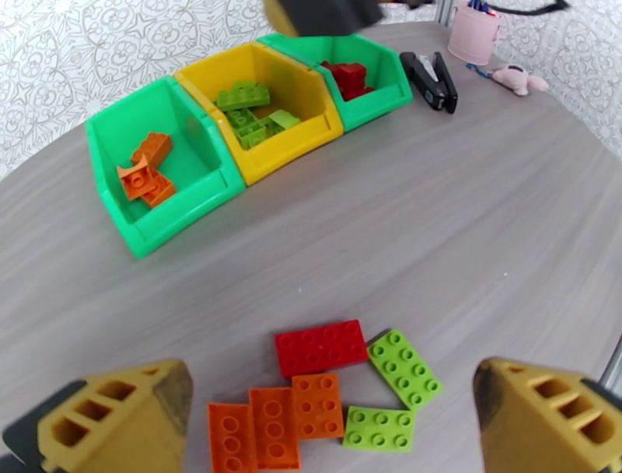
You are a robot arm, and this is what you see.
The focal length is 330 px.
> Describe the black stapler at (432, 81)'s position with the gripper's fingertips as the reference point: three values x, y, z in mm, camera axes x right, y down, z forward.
(154, -258, 328)
